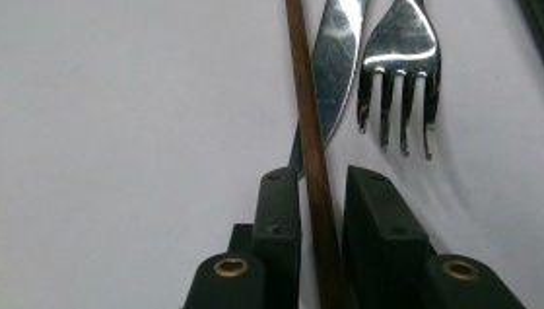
Let me know the depth of the brown chopstick at pixel (302, 82).
[a] 0.132 m
[b] 0.214 m
Answer:
[a]
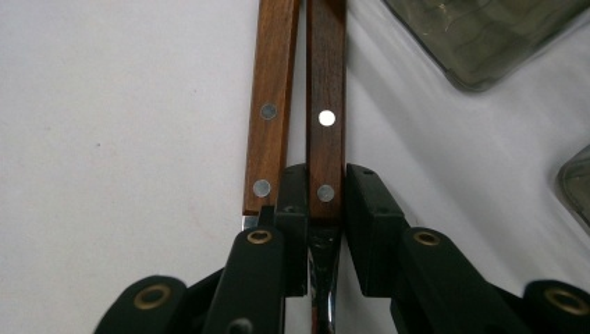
Let me know the depth of the lighter handle at pixel (272, 105).
[a] 0.108 m
[b] 0.231 m
Answer:
[a]
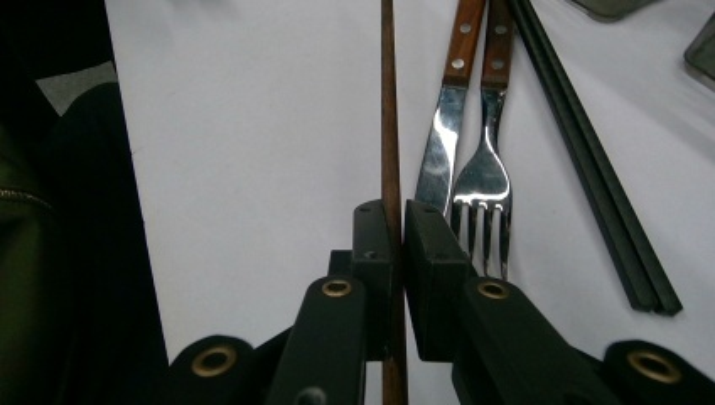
Let me know the depth of the held stick at pixel (388, 102).
[a] 0.075 m
[b] 0.044 m
[c] 0.128 m
[d] 0.026 m
Answer:
[c]
